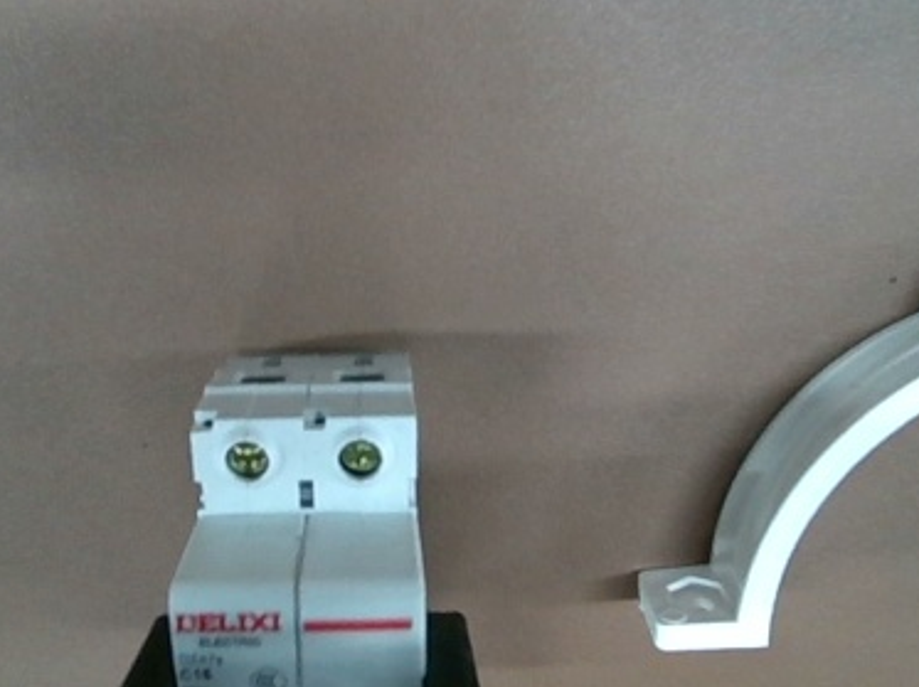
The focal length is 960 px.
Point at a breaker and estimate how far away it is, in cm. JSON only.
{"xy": [296, 602], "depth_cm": 13.4}
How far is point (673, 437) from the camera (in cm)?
19.1
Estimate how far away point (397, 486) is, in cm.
15.3
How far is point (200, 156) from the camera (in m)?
0.178
